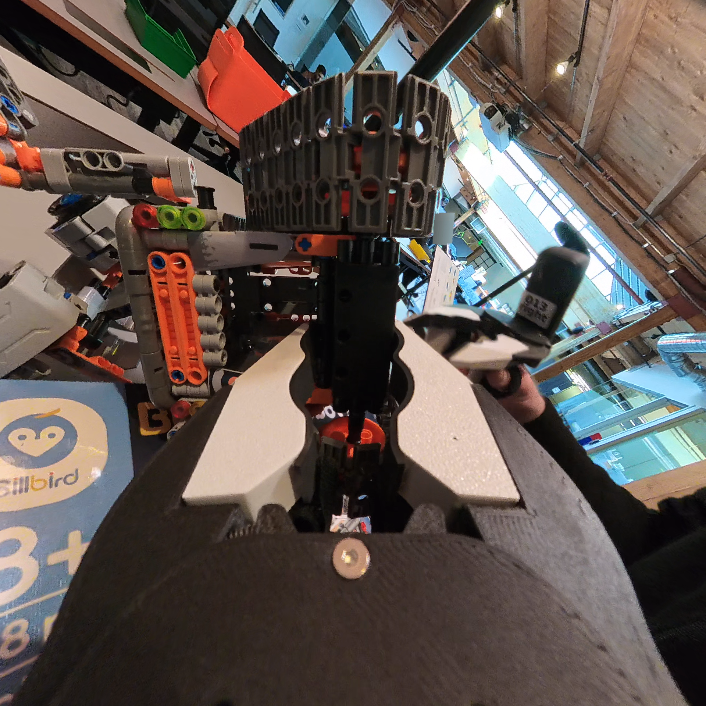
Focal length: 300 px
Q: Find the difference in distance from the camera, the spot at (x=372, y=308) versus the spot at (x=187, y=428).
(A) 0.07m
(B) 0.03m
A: (B) 0.03m
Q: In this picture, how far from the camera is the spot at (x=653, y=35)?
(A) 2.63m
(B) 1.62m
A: (A) 2.63m
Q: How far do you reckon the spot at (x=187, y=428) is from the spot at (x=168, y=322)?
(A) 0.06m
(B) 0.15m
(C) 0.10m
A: (A) 0.06m
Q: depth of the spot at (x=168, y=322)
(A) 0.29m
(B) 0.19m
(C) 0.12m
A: (C) 0.12m
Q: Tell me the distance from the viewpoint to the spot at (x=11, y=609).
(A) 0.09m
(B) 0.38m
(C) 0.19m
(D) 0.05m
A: (A) 0.09m
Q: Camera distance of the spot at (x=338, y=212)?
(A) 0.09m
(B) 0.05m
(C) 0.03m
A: (A) 0.09m
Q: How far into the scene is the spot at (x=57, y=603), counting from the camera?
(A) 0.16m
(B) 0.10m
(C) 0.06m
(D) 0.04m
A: (B) 0.10m
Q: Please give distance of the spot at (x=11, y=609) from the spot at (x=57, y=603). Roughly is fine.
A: 0.01m.
